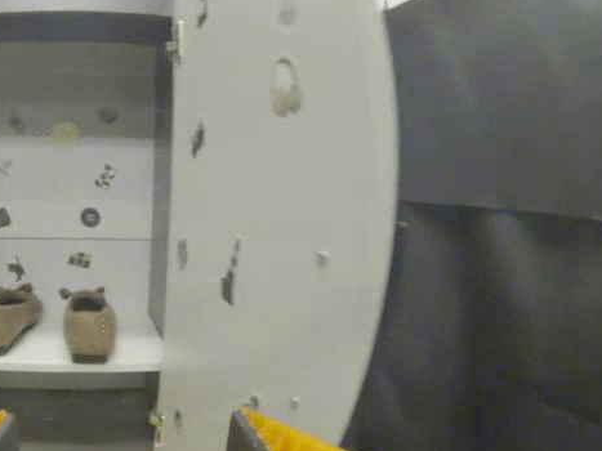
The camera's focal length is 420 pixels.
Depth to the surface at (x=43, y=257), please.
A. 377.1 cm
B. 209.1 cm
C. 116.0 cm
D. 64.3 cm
D.

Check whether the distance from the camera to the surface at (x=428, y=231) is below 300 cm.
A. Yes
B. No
A.

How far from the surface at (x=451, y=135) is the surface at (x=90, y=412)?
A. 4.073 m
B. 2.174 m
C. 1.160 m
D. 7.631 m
C.

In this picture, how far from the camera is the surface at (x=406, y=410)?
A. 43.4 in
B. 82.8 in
A.

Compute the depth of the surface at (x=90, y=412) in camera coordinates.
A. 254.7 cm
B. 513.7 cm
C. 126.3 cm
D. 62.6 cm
D.

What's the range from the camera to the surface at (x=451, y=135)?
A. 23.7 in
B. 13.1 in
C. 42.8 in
C.

